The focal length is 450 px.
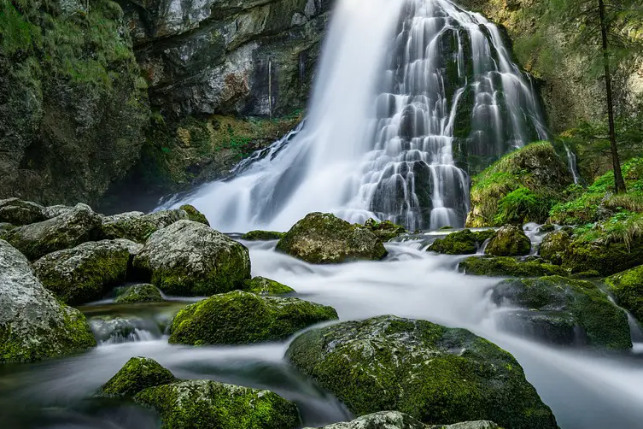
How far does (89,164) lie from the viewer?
53.5ft

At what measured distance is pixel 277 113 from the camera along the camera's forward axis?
2343cm

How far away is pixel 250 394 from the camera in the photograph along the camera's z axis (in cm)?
265

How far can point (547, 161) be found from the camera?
40.7 ft

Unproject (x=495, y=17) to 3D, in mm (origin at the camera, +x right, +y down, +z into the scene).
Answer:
(8520, -9622, 20826)

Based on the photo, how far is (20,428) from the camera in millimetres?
2607

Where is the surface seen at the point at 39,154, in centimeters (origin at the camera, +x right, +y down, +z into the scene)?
(-884, -192, 1460)

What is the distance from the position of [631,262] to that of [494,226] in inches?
191

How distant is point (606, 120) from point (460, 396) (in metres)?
16.2

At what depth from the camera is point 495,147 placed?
14757mm

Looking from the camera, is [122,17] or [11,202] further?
[122,17]

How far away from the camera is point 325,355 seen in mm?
3269

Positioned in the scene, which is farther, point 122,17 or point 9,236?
point 122,17

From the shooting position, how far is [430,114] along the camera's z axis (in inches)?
654

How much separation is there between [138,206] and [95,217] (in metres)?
14.4

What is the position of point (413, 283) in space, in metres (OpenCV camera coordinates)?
(1.49, 1.10, 7.15)

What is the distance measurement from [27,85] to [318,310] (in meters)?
12.6

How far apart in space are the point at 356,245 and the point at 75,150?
11.5 metres

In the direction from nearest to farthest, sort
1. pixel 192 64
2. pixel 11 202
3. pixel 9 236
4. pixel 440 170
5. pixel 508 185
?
pixel 9 236
pixel 11 202
pixel 508 185
pixel 440 170
pixel 192 64

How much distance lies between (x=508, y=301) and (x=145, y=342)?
375 centimetres

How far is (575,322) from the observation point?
411 cm

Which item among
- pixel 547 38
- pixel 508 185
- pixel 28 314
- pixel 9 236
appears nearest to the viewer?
pixel 28 314
